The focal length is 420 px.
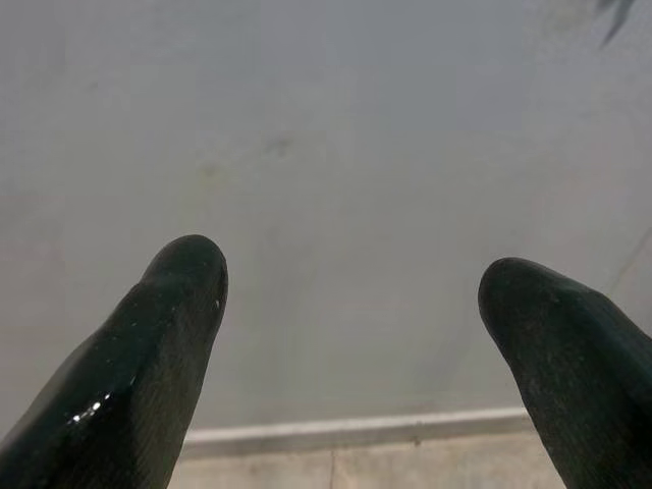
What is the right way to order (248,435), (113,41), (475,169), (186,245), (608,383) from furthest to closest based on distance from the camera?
(248,435), (475,169), (113,41), (186,245), (608,383)

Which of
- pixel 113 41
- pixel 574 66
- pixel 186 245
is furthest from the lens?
pixel 574 66

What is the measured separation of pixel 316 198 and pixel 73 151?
231 millimetres

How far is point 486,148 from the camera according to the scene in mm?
418

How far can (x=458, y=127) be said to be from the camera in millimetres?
399

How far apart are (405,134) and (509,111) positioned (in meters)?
0.102

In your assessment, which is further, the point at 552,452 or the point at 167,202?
the point at 167,202

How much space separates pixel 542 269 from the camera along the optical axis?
0.087 metres

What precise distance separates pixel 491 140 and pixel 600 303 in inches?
14.83

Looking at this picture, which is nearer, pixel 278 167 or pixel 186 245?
pixel 186 245

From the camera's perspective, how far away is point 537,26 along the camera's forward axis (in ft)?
1.137

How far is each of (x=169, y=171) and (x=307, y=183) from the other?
0.440 feet

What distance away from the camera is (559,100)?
39.3 centimetres

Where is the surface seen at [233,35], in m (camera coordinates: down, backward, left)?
(-0.166, -0.324, 0.076)

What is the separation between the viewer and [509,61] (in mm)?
363

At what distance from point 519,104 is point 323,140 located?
189 millimetres

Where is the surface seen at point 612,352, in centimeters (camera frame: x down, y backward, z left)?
(1.6, -6.2, -4.3)

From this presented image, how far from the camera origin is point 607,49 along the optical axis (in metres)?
0.366

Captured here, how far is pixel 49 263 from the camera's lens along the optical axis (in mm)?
456

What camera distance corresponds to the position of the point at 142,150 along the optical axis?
0.380 metres

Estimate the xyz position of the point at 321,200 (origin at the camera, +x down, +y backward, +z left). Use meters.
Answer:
(-0.048, -0.439, 0.010)

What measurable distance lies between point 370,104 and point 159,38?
0.181 metres

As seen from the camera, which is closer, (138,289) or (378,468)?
(138,289)
